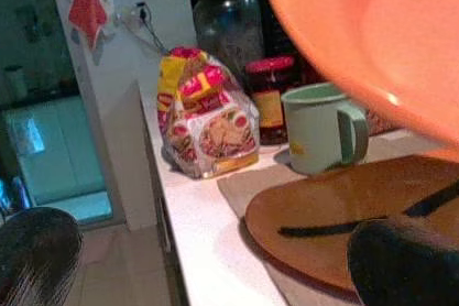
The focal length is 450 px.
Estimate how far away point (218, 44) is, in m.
0.609
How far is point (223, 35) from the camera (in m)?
0.603
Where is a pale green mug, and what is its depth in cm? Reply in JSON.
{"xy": [327, 128], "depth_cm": 42.9}
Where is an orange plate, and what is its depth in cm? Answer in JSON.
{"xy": [408, 15], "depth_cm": 20.5}
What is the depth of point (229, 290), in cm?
29.2
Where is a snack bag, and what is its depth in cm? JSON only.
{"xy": [208, 118], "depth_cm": 50.9}
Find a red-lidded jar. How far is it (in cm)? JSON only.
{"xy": [271, 76], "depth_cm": 56.1}
